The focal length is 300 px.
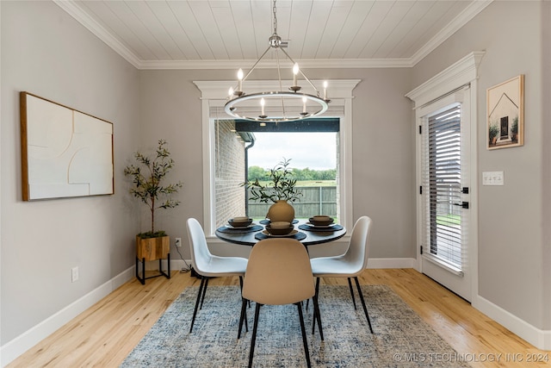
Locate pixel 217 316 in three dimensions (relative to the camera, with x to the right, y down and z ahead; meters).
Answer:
(-0.49, 1.12, 2.52)

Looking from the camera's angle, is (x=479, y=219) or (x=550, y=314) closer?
(x=550, y=314)

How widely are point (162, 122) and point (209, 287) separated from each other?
82.7 inches

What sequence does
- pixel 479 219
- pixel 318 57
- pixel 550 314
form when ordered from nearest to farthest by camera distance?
1. pixel 550 314
2. pixel 479 219
3. pixel 318 57

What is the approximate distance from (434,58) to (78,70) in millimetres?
3558

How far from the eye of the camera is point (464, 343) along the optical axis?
2.07 metres

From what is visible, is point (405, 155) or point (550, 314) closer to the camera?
point (550, 314)

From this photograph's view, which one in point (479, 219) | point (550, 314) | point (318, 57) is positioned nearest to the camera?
point (550, 314)

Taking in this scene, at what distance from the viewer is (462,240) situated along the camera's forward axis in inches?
111

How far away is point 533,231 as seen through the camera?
203 cm

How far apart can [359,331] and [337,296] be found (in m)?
0.67

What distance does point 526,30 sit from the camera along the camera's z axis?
207 centimetres

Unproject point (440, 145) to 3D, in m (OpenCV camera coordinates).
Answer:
(1.76, -0.41, 3.19)

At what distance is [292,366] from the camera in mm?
1833

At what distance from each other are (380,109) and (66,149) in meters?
3.39

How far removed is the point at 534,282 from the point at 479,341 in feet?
1.81

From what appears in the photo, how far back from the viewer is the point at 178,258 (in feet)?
12.5

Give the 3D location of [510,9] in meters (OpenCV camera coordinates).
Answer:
(1.74, -1.30, 2.21)

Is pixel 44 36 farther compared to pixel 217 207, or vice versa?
pixel 217 207

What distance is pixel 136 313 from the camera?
260 cm

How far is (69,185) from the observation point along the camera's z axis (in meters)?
2.44

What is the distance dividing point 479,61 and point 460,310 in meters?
2.14

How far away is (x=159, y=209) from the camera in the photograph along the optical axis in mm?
3771
